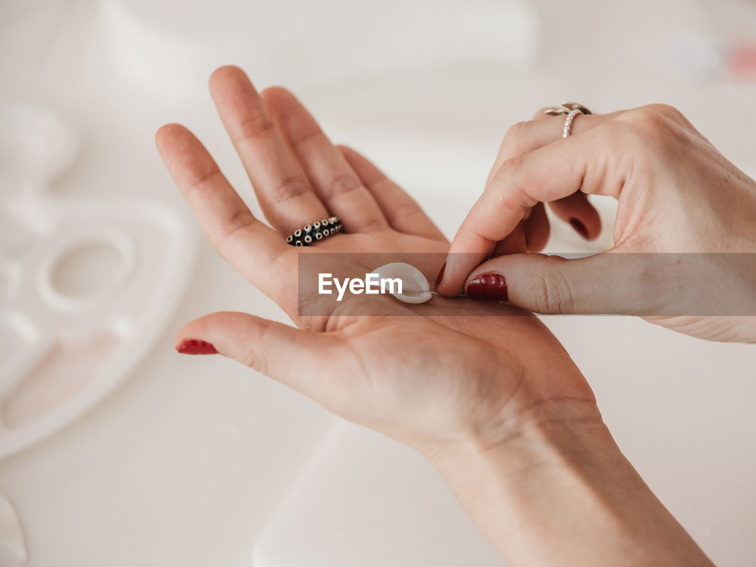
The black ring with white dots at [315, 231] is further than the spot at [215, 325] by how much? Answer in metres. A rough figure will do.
0.06 metres
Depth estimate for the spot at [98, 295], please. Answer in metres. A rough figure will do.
0.36 metres
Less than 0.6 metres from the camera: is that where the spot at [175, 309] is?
yes
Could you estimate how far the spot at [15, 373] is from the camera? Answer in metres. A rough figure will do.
0.34 metres
